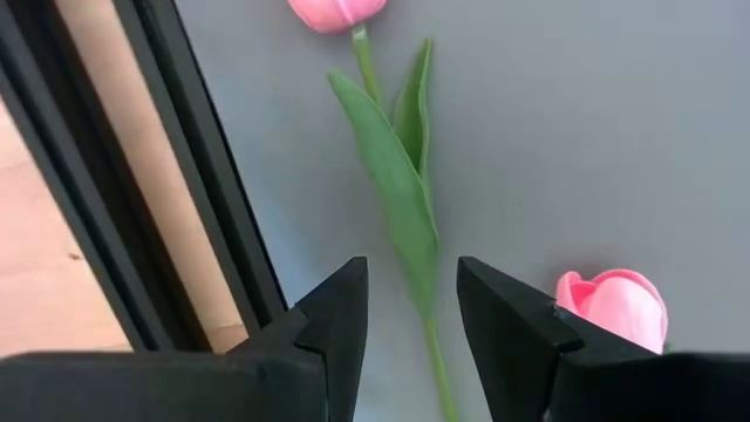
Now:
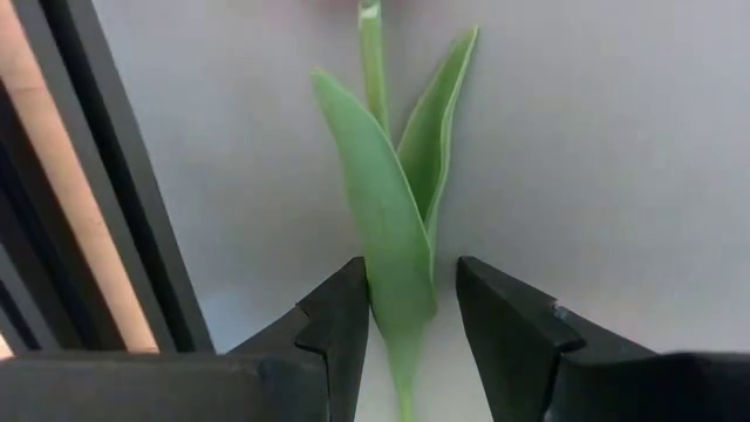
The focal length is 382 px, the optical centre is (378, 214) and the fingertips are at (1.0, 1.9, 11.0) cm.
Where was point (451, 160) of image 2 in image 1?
[427, 129]
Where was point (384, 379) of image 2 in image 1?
[410, 319]
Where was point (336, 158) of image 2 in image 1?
[352, 136]
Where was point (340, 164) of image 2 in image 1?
[355, 139]
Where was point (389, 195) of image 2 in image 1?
[389, 158]
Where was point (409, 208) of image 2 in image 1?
[406, 164]
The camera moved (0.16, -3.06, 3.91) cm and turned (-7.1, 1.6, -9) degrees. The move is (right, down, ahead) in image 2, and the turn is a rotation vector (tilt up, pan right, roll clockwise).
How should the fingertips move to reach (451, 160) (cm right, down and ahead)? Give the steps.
In image 1: (427, 129)
Lens distortion: small
Corrected for the turn = (427, 129) rotated by (7.1, -1.6, 9) degrees = (435, 87)
Shift in y = 87 - 160 = -73 px
Pixels from centre = 87 - 214 = -127 px
Depth = (focal length * move down - pixels from centre * move ahead) / shift = (382 * (-3.06) - (-127) * 3.91) / (-73) = (-1168.92 - (-496.57)) / (-73) = -672.35 / (-73) = 9.2 cm
Right of the camera = (x - centre x) * depth / focal length = (451 - 378) * 9.2 / 382 = 1.8 cm
Down from the camera = (y - centre y) * depth / focal length = (160 - 214) * 9.2 / 382 = -1.3 cm
Offset = (right, down, depth) - fingertips = (1.8, -1.3, 9.2) - (1.0, 1.9, 11.0) = (0.8, -3.2, -1.8) cm
Between the fingers? no
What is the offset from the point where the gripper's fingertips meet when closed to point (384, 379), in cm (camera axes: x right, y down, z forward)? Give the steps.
In image 1: (410, 319)
Lens distortion: small
Corrected for the turn = (410, 319) rotated by (7.1, -1.6, 9) degrees = (386, 272)
Shift in y = 272 - 379 = -107 px
Pixels from centre = 272 - 214 = 58 px
Depth = (focal length * move down - pixels from centre * move ahead) / shift = (382 * (-3.06) - 58 * 3.91) / (-107) = (-1168.92 - 226.78) / (-107) = -1395.7 / (-107) = 13.0 cm
Right of the camera = (x - centre x) * depth / focal length = (384 - 378) * 13.0 / 382 = 0.2 cm
Down from the camera = (y - centre y) * depth / focal length = (379 - 214) * 13.0 / 382 = 5.6 cm
Offset = (right, down, depth) - fingertips = (0.2, 5.6, 13.0) - (1.0, 1.9, 11.0) = (-0.8, 3.7, 2.0) cm
Between the fingers? no
